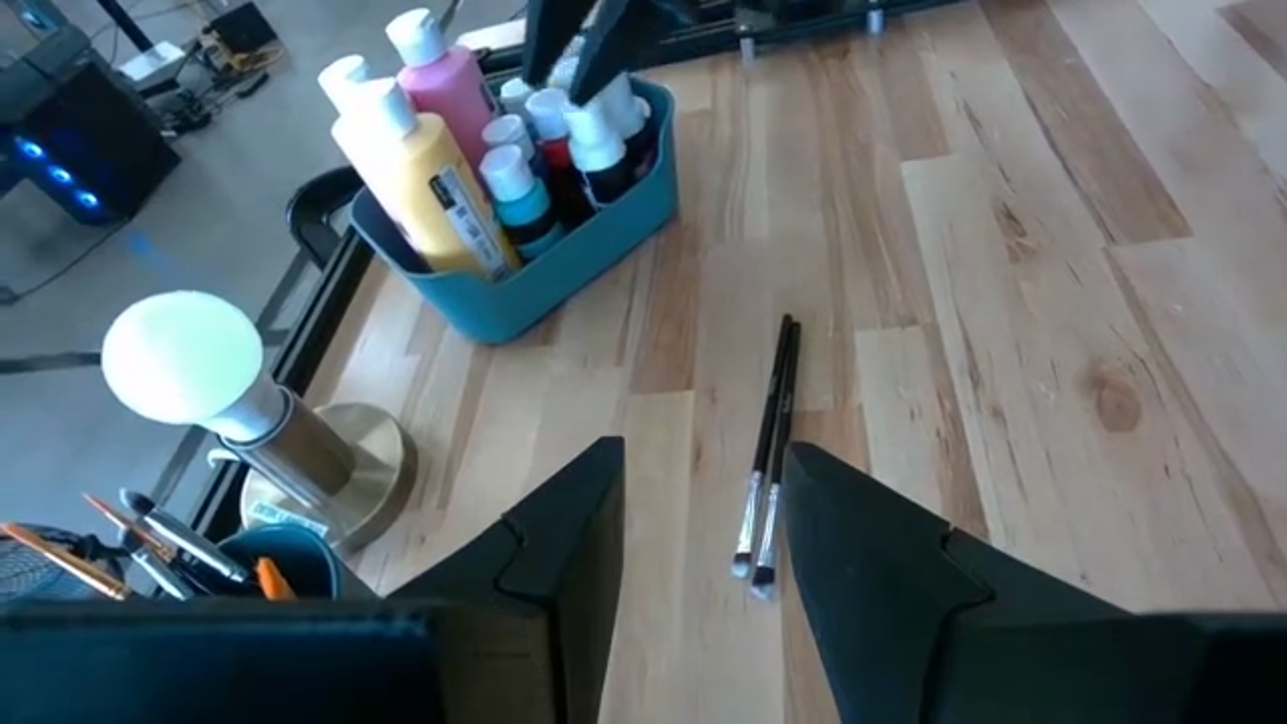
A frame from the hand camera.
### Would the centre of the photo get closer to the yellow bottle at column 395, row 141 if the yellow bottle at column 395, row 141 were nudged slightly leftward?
no

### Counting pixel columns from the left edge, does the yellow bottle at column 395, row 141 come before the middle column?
yes

